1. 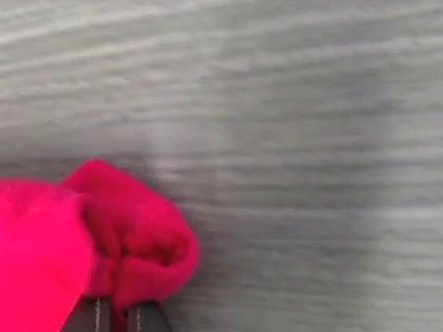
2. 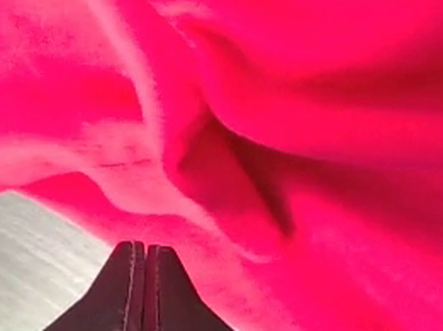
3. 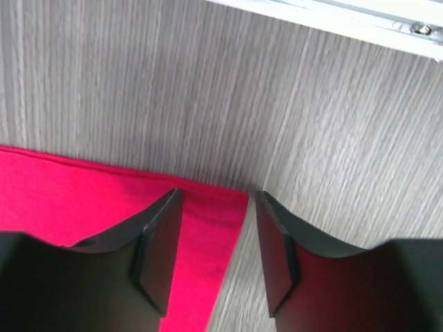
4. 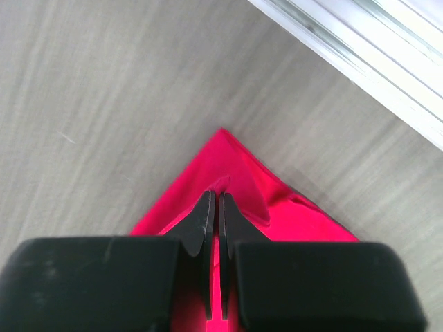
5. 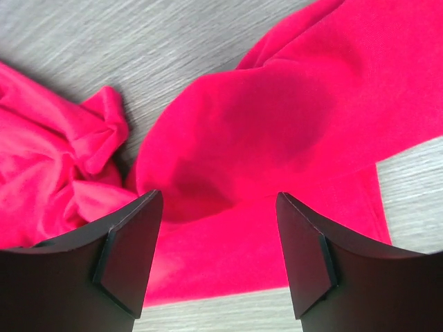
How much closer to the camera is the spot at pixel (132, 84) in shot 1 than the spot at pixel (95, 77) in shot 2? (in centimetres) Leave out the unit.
2.3
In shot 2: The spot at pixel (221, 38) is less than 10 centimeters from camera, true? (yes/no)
No.
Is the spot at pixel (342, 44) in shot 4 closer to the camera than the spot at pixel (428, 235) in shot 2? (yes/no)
No.
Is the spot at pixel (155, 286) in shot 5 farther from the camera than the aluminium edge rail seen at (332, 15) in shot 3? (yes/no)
Yes.
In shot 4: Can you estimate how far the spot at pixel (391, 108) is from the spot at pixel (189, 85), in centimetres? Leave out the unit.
14.2
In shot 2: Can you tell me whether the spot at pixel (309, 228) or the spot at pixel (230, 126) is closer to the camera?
spot at pixel (230, 126)
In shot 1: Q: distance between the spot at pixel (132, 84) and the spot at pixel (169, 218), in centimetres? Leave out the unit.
3.2
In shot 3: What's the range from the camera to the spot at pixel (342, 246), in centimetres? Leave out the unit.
7.4
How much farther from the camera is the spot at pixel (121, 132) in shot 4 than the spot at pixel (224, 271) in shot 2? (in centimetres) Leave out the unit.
4.1
